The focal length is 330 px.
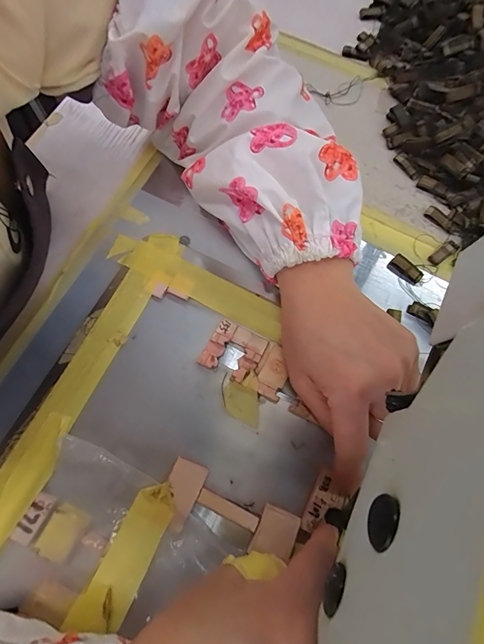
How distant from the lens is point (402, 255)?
255mm

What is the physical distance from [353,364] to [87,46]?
224 millimetres

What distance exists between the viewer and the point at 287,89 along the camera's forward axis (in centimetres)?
20.9

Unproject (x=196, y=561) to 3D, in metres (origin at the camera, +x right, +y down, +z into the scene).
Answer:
(-0.026, 0.138, 0.187)

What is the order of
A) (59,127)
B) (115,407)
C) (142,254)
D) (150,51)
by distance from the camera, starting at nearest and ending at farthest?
(150,51)
(115,407)
(142,254)
(59,127)

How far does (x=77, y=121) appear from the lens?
11.47 inches

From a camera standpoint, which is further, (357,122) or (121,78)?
(357,122)

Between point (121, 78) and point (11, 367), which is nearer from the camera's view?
point (121, 78)

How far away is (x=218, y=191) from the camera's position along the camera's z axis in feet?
0.698

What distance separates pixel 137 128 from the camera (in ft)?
0.921

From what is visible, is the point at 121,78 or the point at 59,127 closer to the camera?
the point at 121,78

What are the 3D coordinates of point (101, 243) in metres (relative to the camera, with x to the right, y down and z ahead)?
(-0.108, -0.060, 0.250)

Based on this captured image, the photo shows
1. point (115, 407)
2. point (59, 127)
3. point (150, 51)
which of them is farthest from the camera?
point (59, 127)

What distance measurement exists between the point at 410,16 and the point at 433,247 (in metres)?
0.270

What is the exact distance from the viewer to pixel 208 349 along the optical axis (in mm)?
225

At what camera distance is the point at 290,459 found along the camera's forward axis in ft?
0.688

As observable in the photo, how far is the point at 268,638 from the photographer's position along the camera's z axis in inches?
4.82

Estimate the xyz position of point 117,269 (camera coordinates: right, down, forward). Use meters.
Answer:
(-0.093, -0.039, 0.242)

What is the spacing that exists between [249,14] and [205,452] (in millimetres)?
275

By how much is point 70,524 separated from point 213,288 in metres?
0.169

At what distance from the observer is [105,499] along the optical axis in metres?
0.199

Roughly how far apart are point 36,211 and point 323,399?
210 mm

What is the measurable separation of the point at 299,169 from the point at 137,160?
0.163m
